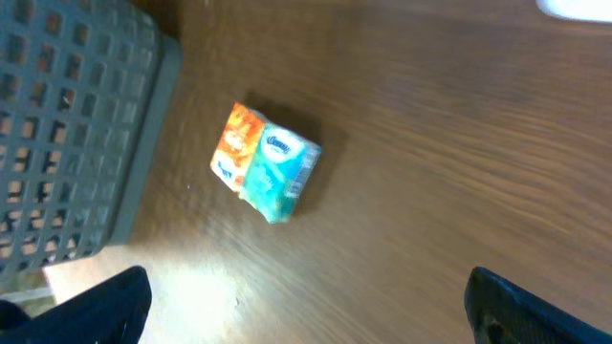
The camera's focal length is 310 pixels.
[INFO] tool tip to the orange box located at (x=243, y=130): 22.4 cm.
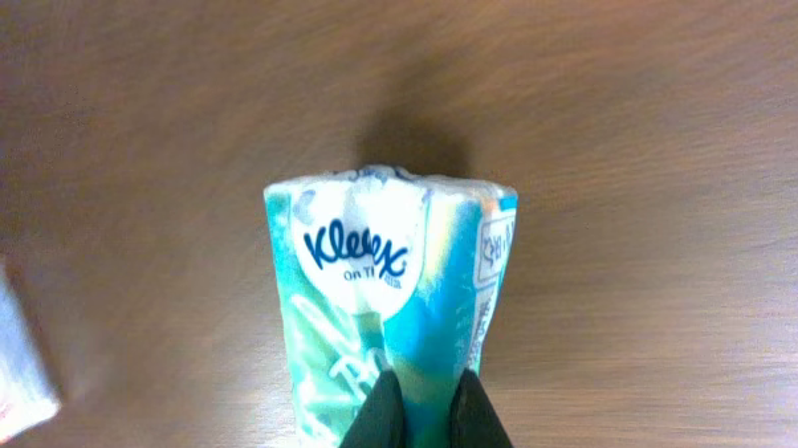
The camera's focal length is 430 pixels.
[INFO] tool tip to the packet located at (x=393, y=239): 3.8 cm.
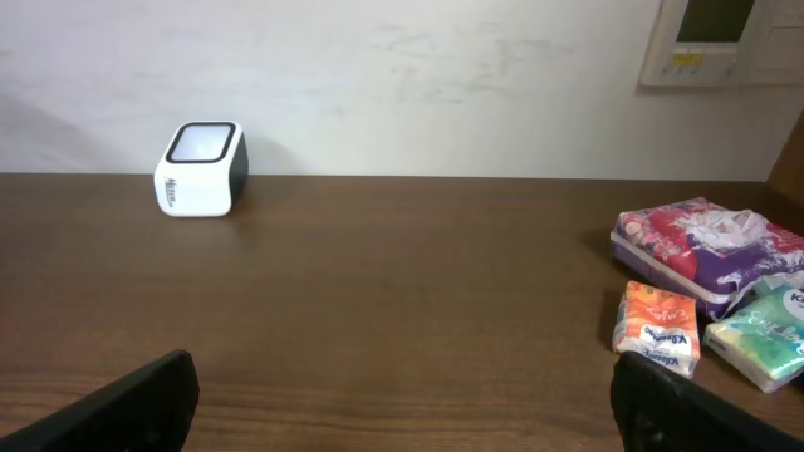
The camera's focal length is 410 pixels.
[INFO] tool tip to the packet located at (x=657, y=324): 31.0 cm.
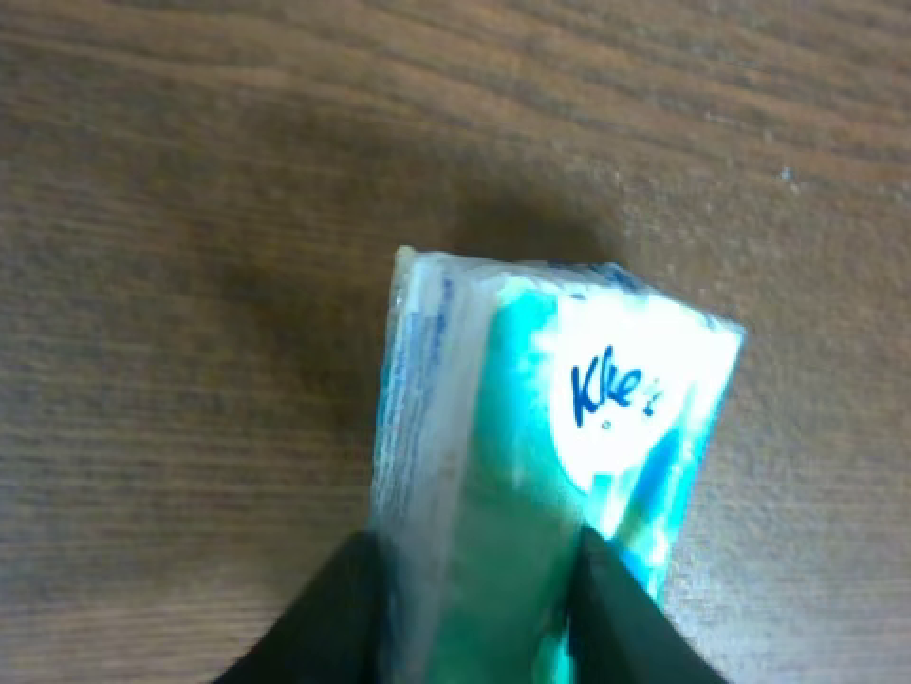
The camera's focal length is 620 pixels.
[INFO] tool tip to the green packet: 4.1 cm.
